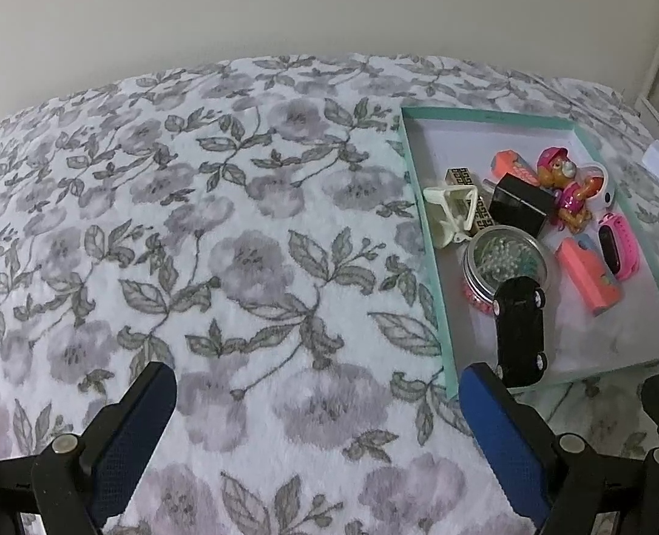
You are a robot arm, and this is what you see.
distance camera the spot at pixel <379, 332>
Use m. Digits only.
Answer:
0.261
is the spot at pixel <449, 521> nearer to camera compared to the floral bed cover seen at <195, 242>
(yes/no)
Answer:
Yes.
Say how far the floral bed cover seen at <195, 242> is from the spot at pixel <206, 488>. Use m. Digits only.
Answer:
0.202
From this vantage point, how far off is the spot at pixel <72, 256> in m? Digits only.
Answer:
0.311
For the log: distance between the spot at pixel <266, 127> and the spot at pixel <138, 279> in m? Digits only.
Answer:
0.222
